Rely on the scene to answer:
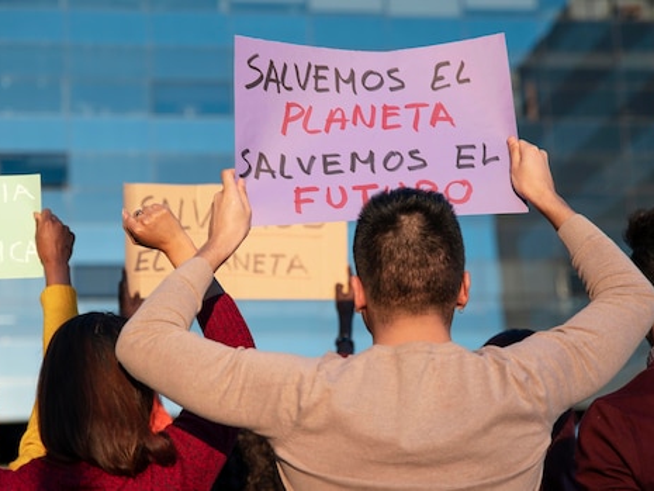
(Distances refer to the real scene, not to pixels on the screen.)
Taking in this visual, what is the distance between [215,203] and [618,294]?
36.9 inches

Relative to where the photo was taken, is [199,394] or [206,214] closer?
[199,394]

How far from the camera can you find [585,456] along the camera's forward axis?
2815mm

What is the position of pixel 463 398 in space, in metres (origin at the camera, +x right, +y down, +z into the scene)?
(0.25, 0.28, 2.24)

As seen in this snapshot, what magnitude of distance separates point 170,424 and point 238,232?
17.9 inches

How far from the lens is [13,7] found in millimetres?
24843

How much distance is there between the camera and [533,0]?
87.2 ft

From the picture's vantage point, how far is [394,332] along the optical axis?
93.3 inches

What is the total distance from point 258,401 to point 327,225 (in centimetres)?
433

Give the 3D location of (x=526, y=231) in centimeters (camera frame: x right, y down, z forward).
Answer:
(427, -30, 2611)

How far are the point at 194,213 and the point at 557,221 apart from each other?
389 cm

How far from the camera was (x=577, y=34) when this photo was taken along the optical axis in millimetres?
26776

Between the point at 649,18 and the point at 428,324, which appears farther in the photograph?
the point at 649,18

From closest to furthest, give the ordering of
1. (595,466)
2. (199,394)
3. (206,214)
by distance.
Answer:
(199,394), (595,466), (206,214)

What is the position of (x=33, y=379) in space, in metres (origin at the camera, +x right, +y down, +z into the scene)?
(-5.31, 2.41, 21.99)

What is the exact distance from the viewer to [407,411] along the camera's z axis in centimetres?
223

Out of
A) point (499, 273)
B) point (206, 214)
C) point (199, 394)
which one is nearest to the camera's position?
point (199, 394)

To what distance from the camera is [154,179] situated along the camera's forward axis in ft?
79.7

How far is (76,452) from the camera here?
8.28ft

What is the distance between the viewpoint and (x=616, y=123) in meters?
26.6

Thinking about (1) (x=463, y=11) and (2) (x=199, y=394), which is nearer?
(2) (x=199, y=394)

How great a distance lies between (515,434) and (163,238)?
1.00m

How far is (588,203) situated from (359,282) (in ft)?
80.2
